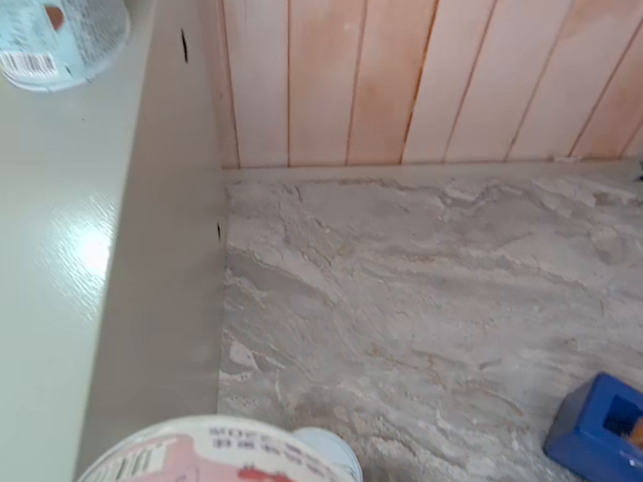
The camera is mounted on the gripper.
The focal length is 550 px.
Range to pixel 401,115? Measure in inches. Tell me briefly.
Maybe 26.6 inches.
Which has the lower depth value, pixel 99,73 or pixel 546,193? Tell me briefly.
Should be pixel 99,73.
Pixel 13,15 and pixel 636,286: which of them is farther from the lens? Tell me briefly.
Farther: pixel 636,286
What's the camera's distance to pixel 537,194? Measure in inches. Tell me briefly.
Approximately 27.0 inches.
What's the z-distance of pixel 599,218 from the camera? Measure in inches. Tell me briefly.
Estimated at 26.5 inches.
